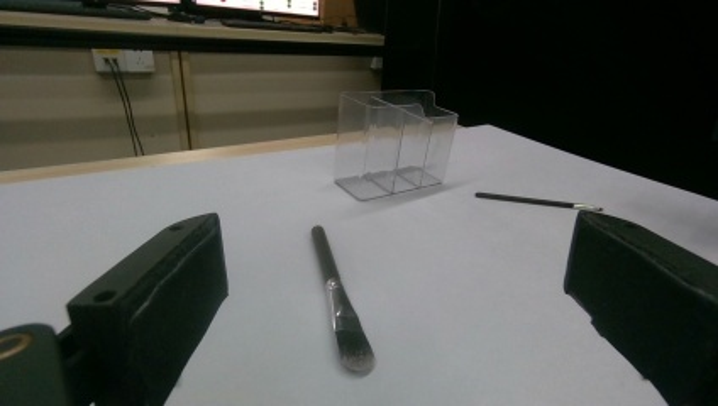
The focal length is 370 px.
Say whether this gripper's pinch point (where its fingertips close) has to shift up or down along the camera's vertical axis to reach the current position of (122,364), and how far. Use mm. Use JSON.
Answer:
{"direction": "down", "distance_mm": 19}

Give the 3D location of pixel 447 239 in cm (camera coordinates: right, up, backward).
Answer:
(8.2, -3.4, -33.4)

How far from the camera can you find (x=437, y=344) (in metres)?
0.224

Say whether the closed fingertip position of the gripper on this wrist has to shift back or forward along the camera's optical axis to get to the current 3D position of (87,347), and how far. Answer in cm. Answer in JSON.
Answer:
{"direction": "back", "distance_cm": 5.6}

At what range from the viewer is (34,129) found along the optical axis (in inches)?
44.64

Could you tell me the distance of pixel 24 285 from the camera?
0.232 m

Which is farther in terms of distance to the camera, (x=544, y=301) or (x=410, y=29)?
(x=410, y=29)

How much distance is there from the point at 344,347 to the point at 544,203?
1.057 feet

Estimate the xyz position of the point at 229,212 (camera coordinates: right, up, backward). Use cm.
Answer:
(-11.8, -0.9, -33.7)

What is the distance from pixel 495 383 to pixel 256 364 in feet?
0.437

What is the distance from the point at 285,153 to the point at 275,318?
29.2 centimetres

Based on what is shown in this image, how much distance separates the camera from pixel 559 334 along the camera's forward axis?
0.797ft

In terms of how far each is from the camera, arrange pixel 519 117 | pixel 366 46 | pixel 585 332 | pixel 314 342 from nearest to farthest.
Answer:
1. pixel 314 342
2. pixel 585 332
3. pixel 519 117
4. pixel 366 46

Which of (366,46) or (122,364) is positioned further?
(366,46)

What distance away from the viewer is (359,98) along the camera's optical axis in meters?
0.389

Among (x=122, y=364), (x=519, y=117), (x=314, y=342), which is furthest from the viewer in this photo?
(x=519, y=117)

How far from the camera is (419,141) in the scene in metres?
0.389

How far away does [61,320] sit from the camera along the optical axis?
0.692ft

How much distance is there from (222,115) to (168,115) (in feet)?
0.667

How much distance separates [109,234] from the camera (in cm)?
28.9

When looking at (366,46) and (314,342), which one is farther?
(366,46)

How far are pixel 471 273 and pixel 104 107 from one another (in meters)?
1.380

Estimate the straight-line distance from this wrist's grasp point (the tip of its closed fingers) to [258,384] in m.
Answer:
0.131

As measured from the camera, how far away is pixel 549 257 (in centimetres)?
32.3

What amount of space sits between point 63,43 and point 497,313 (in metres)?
1.043

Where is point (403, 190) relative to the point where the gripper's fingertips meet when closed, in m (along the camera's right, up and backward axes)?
(0.041, 0.020, -0.298)

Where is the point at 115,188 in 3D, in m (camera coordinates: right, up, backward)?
(-0.234, 0.013, -0.352)
